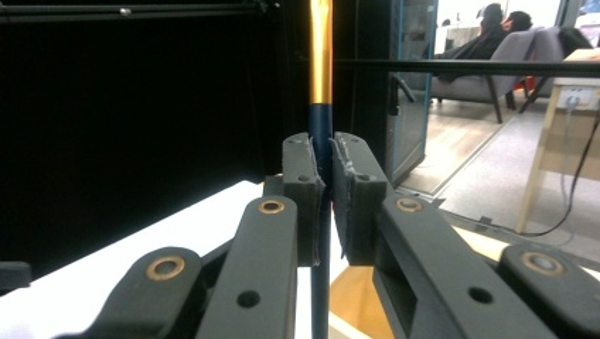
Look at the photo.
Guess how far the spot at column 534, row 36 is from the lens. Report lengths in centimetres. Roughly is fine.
The camera is 255 cm from the spot at column 534, row 36.
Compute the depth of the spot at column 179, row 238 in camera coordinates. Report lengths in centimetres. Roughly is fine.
Approximately 46 cm.
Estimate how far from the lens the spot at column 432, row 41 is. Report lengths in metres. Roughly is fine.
I'd estimate 1.81 m.
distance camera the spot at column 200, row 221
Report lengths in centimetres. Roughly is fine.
Its depth is about 49 cm.
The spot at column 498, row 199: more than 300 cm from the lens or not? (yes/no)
no
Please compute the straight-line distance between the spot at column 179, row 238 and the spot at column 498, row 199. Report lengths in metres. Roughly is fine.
Roughly 1.83 m.
